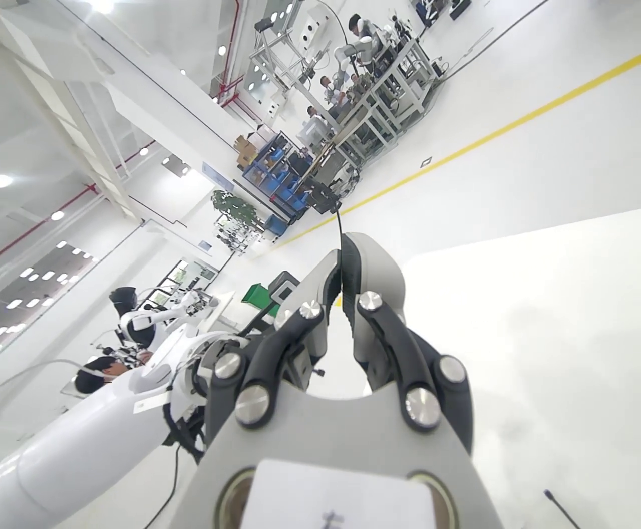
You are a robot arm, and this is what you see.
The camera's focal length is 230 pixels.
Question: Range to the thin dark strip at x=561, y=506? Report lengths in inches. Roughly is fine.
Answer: That's 8 inches.

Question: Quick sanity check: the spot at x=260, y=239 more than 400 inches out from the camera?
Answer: no

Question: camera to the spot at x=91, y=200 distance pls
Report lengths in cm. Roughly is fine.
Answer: The camera is 577 centimeters from the spot at x=91, y=200.

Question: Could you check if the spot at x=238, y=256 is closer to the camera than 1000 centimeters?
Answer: yes

